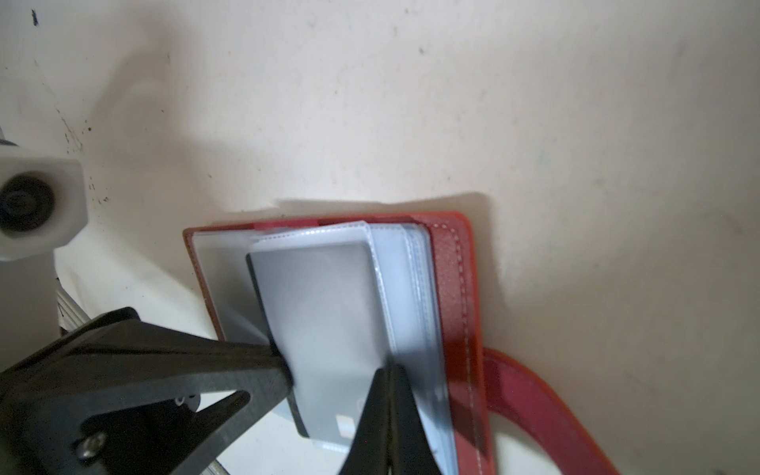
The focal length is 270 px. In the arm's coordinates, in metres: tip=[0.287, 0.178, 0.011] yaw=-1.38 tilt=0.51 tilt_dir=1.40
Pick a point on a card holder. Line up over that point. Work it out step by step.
Card holder: at (457, 288)
Where the gripper would land: (396, 371)
Error right in the picture ~ 0.021 m
Error up in the picture ~ 0.041 m
Picture right, in the arm's axes = (cos(yaw), sin(yaw)) = (cos(-1.38), sin(-1.38)) = (0.190, -0.982)
Picture up, in the arm's axes = (-sin(yaw), cos(yaw)) = (0.982, 0.190)
Move = error right * picture right + error up * picture up = 0.021 * (0.190, -0.982) + 0.041 * (0.982, 0.190) = (0.044, -0.013) m
Target = tip + move = (0.287, 0.178) + (0.044, -0.013) = (0.331, 0.165) m
Length of the move = sqrt(0.044**2 + (-0.013)**2) = 0.046 m
Lined up to begin with (within 0.02 m)? 0.046 >= 0.02, so no
